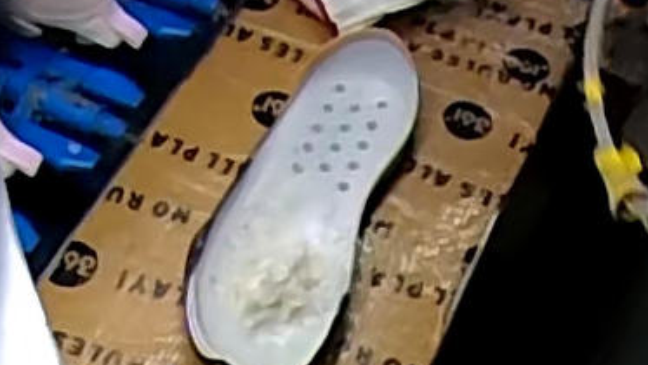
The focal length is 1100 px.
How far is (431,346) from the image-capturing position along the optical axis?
0.674 metres

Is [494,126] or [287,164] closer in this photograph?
[287,164]

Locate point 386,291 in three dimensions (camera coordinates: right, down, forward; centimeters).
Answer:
(3.8, 6.7, 68.6)

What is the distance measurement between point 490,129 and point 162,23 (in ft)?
0.807

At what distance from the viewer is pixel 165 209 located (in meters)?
0.690

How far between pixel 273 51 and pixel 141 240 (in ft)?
0.553

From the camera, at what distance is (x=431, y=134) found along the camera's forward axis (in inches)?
29.25

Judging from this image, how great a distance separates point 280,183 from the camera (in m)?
0.680

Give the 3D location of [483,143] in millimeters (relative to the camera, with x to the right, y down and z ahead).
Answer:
(106, -26, 747)

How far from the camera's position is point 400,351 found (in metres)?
0.665

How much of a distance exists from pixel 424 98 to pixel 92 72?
0.232m

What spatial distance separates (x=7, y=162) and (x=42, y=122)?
0.057 meters

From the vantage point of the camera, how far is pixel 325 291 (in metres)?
0.643

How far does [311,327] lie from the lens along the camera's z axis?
641mm

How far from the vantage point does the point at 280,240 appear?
0.665 meters

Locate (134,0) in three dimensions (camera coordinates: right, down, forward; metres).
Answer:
(-0.138, -0.133, 0.792)

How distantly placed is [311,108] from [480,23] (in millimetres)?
158

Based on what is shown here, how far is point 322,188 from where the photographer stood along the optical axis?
68.8cm

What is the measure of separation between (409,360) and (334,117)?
0.162 metres
